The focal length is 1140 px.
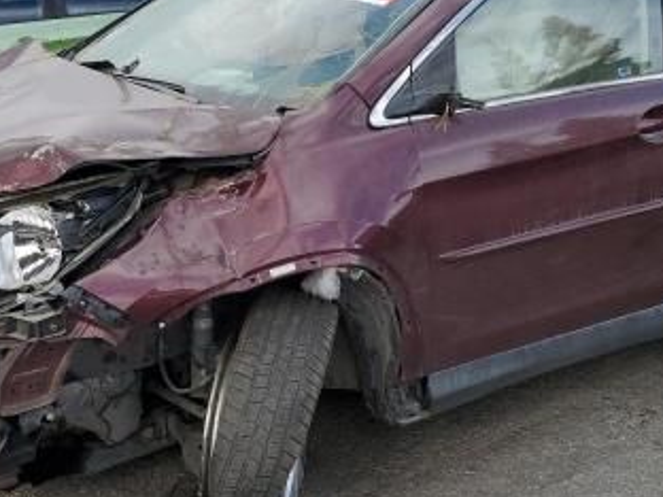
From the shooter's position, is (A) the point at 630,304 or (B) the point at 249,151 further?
(A) the point at 630,304

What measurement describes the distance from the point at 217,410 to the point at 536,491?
121 cm

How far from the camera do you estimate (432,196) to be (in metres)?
3.24

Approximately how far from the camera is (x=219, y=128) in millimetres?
3049

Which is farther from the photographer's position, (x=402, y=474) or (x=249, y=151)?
(x=402, y=474)

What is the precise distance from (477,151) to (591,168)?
0.49 m

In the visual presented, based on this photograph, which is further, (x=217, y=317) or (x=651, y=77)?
(x=651, y=77)

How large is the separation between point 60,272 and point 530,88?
1.59 m

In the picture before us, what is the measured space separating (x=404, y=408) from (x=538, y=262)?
0.63 metres

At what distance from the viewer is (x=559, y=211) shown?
3.56 meters

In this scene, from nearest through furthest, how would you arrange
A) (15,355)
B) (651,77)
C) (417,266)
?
(15,355), (417,266), (651,77)

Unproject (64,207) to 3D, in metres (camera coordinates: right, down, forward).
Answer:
(-0.67, -0.10, 2.89)

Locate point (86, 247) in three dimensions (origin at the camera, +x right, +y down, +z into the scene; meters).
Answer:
(-0.61, 0.00, 2.82)

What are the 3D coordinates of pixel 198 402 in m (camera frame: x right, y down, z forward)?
(-0.37, 0.43, 3.20)

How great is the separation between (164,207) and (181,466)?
1.18 m

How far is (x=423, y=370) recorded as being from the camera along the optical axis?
11.0ft

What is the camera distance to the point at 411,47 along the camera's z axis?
130 inches

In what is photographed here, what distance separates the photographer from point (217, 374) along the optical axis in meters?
2.99

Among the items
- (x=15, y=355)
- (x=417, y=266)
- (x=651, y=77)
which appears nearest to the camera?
(x=15, y=355)

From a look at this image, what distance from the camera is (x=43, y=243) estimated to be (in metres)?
2.82

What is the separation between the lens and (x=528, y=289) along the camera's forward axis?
3.54 metres

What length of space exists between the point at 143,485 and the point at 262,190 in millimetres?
1188

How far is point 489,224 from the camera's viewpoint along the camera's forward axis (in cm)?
339
